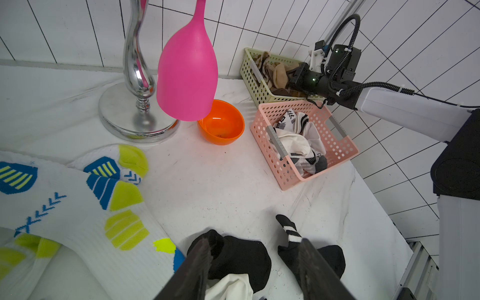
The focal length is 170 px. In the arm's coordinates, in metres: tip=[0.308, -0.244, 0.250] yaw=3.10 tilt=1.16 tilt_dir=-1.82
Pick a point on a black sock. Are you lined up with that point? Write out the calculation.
Black sock: pixel (242, 259)
Spot straight below the gripper: (185, 271)
Gap right in the image: about 0.090 m
Gap up in the image: about 0.017 m
Image right, in the arm's axes = (cos(yaw), sin(yaw)) = (cos(3.10), sin(3.10)) = (-0.999, 0.042)
Image up, in the arm's axes = (-sin(yaw), cos(yaw)) = (-0.042, -0.999)
Move = gap right * image right + gap up * image up = 0.090 * (-0.999, 0.042) + 0.017 * (-0.042, -0.999) = (-0.091, -0.013) m
Goal = tip + move = (0.308, -0.244) + (-0.091, -0.013) = (0.217, -0.257) m
Distance to move = sqrt((-0.091)^2 + (-0.013)^2) = 0.092 m
Lined up (within 0.02 m)? 0.092 >= 0.02, so no
